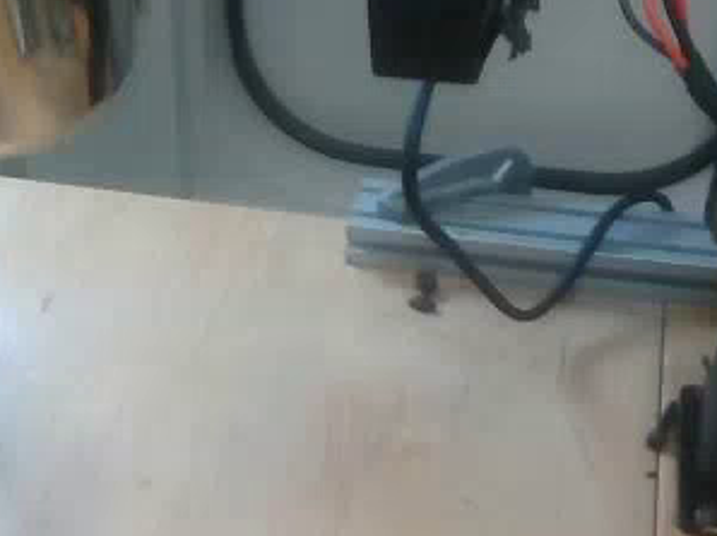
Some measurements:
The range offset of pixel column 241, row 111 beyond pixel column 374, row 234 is 0.769 metres.
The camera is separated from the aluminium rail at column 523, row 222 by 0.641 metres.
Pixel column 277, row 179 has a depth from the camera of 1.434 metres.
